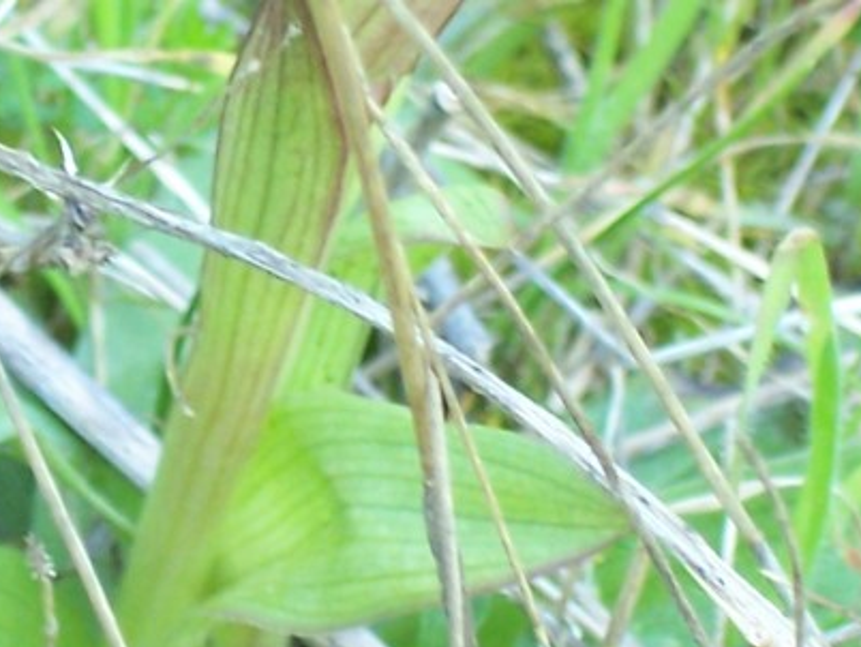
(1) Planning a pinch grasp on the narrow pointed leaf at (375, 525): how wide is it?
Solution: Roughly 24 mm.
